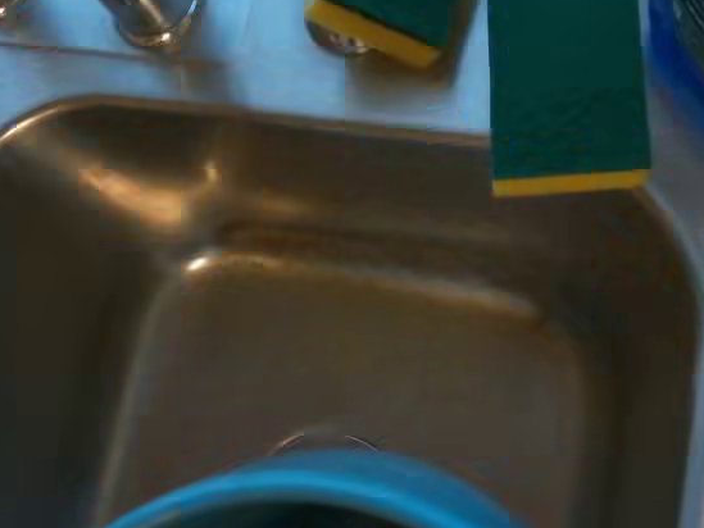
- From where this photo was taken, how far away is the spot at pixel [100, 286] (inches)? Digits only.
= 17.7
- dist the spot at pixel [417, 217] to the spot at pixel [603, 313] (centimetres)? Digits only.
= 10.5
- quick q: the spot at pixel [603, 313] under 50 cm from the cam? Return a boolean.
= true
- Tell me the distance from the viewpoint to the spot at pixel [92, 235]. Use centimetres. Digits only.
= 43.7
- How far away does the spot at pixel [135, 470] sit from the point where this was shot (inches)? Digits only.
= 17.8
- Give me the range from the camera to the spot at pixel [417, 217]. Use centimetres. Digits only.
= 40.6
